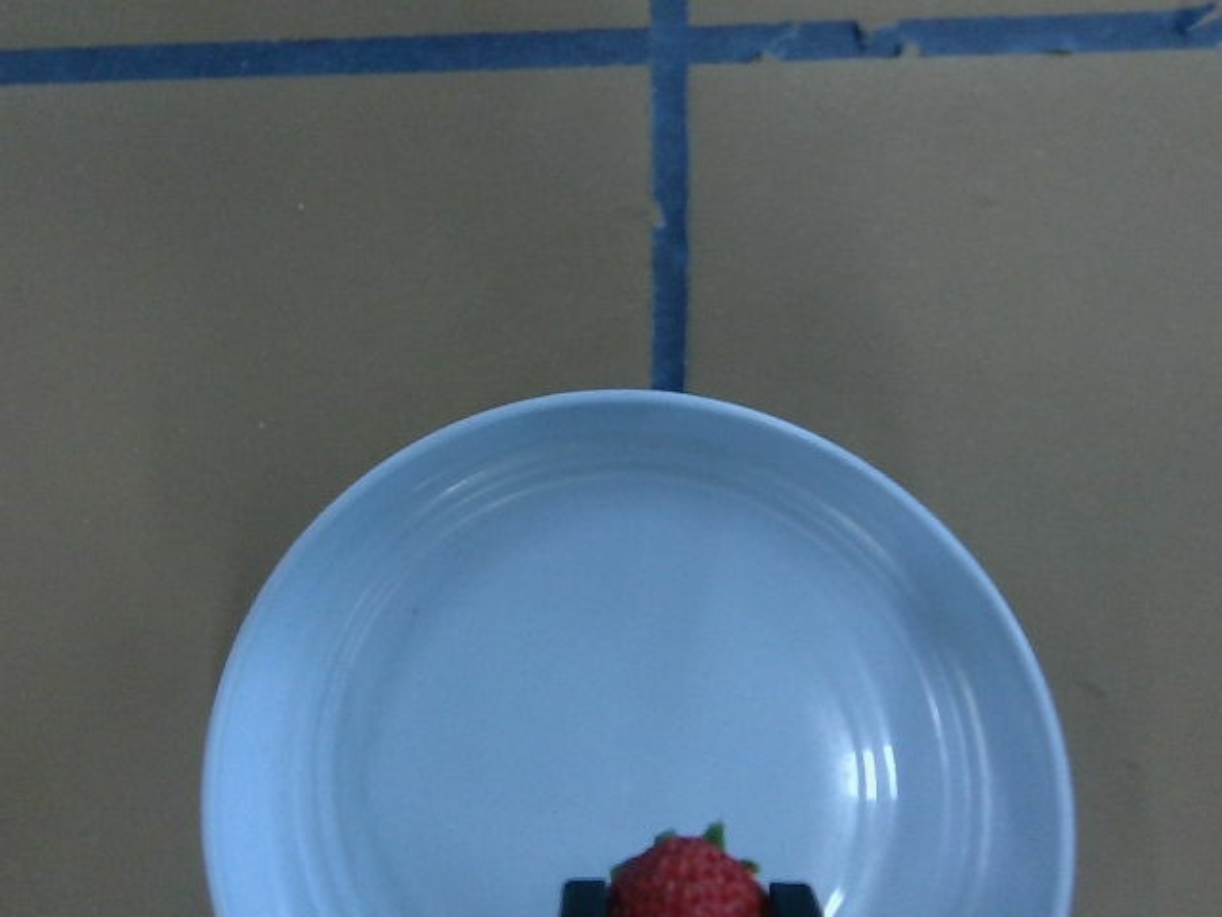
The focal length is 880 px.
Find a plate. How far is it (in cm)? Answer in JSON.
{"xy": [573, 631], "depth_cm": 22.5}
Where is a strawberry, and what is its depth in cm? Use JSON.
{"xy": [684, 877], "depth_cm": 15.2}
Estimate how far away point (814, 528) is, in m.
0.216
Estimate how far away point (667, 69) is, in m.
0.227
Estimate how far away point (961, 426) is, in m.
0.223
